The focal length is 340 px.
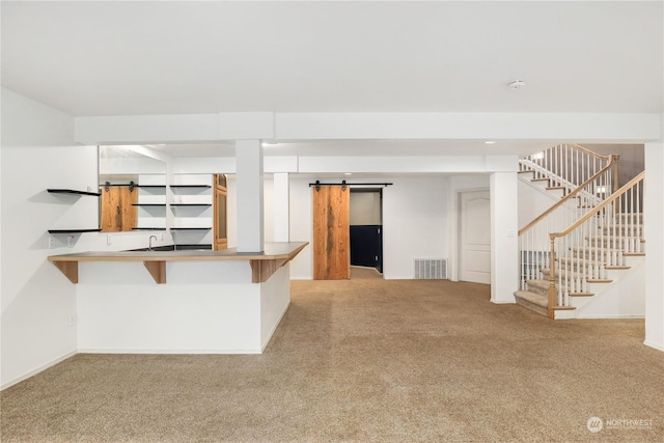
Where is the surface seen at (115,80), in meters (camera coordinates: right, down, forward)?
(-1.65, -1.08, 2.63)

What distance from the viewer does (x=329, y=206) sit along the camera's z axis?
7641 millimetres

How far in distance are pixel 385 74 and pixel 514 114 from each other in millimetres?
1729

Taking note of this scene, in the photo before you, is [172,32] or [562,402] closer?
[172,32]

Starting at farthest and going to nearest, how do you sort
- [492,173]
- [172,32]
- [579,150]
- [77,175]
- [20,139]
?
1. [579,150]
2. [492,173]
3. [77,175]
4. [20,139]
5. [172,32]

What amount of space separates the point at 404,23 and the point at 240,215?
7.57 ft

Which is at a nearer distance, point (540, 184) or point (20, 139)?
point (20, 139)

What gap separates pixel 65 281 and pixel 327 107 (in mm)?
3082

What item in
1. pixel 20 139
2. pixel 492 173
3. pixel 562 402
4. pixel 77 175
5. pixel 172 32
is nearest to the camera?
pixel 172 32

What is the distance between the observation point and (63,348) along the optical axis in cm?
332

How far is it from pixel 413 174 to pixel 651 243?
3663mm

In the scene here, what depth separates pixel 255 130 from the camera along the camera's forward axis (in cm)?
346

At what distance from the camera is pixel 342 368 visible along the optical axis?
3.02 m

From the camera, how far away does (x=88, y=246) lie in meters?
3.73

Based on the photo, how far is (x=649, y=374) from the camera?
2906mm

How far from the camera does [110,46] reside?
6.87 ft

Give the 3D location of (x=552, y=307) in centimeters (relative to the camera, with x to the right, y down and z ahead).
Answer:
(295, 115, 460)

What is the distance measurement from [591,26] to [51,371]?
15.5ft

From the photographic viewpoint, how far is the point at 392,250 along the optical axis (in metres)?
7.81

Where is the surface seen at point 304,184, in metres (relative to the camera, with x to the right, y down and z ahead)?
(-0.62, -0.84, 7.77)

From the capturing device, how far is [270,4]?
1.71 metres

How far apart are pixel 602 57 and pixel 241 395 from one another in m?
3.44

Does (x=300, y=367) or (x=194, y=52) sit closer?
(x=194, y=52)
